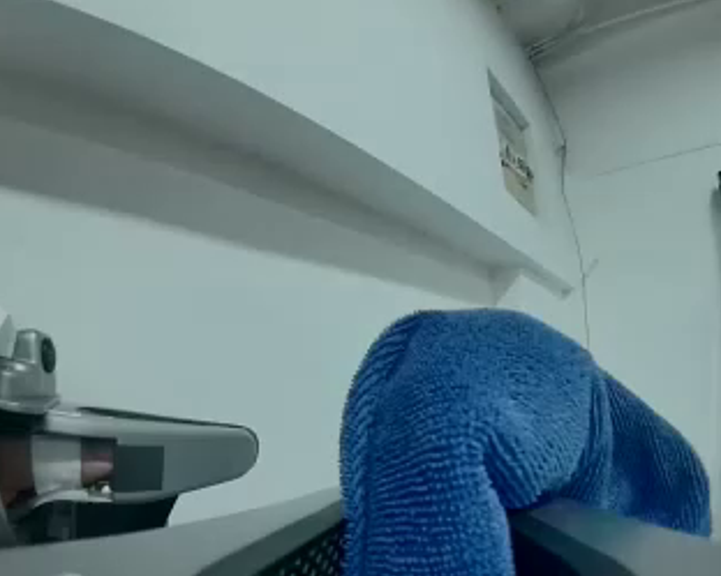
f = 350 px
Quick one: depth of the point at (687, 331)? 120.5 cm
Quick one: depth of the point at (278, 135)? 57.6 cm
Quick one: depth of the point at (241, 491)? 49.9 cm
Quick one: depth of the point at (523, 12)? 165.8 cm
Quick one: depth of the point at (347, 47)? 63.4 cm
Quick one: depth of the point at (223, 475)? 14.9 cm
